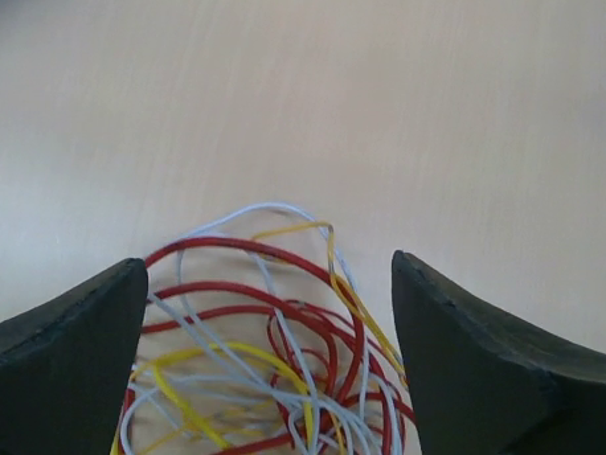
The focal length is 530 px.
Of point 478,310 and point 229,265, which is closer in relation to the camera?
point 478,310

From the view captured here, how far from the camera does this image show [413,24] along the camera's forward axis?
24.5cm

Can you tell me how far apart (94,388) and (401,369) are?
13.7 centimetres

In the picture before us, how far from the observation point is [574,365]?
7.2cm

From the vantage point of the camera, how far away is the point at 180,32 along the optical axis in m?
0.229

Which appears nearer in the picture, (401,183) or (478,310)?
(478,310)

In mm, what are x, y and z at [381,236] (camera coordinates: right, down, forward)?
(34, 4, 227)

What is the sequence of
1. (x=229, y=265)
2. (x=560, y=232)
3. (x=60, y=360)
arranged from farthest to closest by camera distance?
(x=560, y=232) → (x=229, y=265) → (x=60, y=360)

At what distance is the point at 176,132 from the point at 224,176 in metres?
0.028

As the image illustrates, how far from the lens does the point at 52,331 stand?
0.298 feet

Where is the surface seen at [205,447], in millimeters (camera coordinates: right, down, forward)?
(-38, 85, 205)

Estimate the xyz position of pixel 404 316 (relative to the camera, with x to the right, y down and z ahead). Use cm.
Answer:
(2.6, 2.3, 13.9)

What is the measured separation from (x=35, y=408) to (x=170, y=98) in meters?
0.164

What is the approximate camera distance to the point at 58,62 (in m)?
0.219

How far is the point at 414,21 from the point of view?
0.804 feet

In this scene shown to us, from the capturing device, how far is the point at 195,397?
0.207m

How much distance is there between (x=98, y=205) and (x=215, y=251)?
5.2 centimetres

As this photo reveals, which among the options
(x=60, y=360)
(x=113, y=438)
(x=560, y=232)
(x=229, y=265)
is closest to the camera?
(x=60, y=360)

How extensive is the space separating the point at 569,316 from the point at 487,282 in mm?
39

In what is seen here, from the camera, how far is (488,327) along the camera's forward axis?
0.303ft

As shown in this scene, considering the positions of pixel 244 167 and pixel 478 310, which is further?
pixel 244 167

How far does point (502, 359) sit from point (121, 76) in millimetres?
200

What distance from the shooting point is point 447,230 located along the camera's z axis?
0.759 ft
